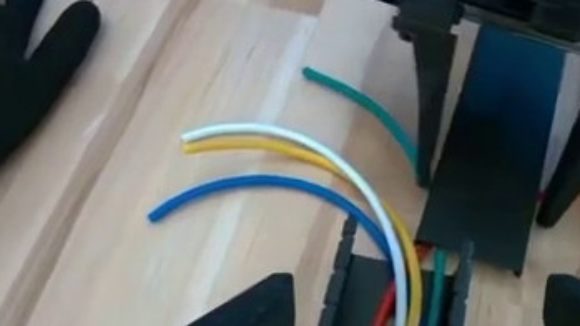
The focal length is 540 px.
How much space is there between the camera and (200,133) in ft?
0.978

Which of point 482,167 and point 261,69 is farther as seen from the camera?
point 261,69

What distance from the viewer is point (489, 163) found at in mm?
269

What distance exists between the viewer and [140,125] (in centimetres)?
31.1

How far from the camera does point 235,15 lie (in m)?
0.352

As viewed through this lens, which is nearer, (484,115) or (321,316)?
(321,316)

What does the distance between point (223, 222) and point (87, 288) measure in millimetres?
70

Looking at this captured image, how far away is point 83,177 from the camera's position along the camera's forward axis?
29.5cm

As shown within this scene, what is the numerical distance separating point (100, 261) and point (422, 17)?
0.187 metres

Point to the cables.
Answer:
[326,192]

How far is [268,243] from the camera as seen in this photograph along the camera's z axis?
0.878ft

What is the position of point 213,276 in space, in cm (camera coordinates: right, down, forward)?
(-3.6, 5.5, 26.1)

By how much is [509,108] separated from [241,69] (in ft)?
0.509

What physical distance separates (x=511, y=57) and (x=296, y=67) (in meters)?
0.125

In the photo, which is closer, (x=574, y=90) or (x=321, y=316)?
(x=321, y=316)

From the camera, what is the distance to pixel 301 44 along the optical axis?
337 millimetres

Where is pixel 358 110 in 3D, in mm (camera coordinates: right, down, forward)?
(39, -29, 305)

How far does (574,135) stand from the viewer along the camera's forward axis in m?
0.243
